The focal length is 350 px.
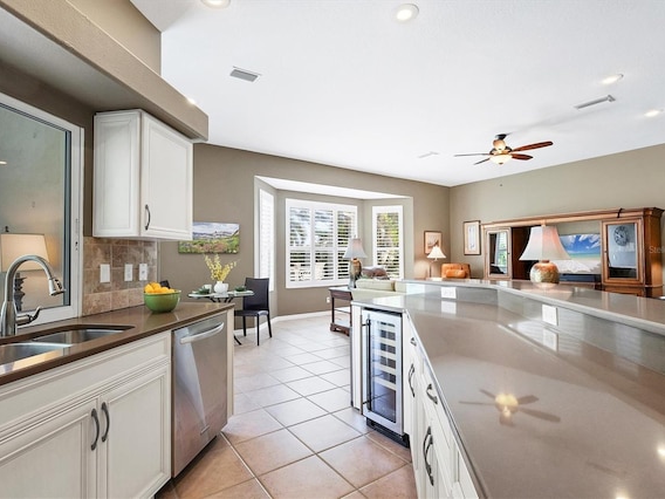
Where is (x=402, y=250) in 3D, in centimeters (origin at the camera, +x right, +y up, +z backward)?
(162, -1, -826)

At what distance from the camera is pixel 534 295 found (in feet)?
6.32

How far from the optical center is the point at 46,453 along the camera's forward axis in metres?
1.12

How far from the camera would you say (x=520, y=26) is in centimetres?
267

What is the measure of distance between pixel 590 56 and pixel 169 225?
12.3 ft

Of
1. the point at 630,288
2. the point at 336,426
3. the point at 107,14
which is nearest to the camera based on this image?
the point at 107,14

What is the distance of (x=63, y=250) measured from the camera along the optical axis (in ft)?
6.36

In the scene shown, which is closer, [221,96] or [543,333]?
[543,333]

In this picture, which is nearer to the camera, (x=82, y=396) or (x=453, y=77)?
(x=82, y=396)

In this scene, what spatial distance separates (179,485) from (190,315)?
903mm

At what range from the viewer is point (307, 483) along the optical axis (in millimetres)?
1897

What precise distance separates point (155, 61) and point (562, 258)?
3.36m

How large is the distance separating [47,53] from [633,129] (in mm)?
6399

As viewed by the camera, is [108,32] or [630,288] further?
[630,288]

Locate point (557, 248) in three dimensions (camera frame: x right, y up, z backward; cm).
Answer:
(168, 0, -269)

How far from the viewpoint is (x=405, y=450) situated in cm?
224

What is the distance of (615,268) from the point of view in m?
5.62

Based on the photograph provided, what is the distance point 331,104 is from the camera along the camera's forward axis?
3965 mm

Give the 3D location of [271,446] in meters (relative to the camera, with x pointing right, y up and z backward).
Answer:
(-0.41, -1.29, -2.25)

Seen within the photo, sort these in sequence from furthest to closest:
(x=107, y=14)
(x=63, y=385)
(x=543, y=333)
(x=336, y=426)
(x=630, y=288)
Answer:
(x=630, y=288)
(x=336, y=426)
(x=107, y=14)
(x=543, y=333)
(x=63, y=385)

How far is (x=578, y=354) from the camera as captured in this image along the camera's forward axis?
1304mm

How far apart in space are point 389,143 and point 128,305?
14.3 ft

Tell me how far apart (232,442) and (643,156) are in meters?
7.16
